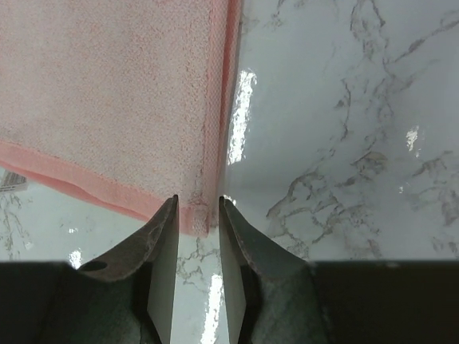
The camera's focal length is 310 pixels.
Left or right: where is the pink towel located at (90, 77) relative to the jaws?
Options: left | right
Answer:
left
Which way is the small white tag from the fingertips, left or right, and how far?
Options: left by 15 centimeters | right by 15 centimeters
Answer:
left by 15 centimeters
Please estimate how far the small white tag lies ahead of the gripper tips along its pointing axis.
Options: 7 centimeters | 14 centimeters
Answer:
7 centimeters
Would the hand remain short of the pink towel following a 10 centimeters forward move along its axis?
Options: Yes | No
Answer:
No
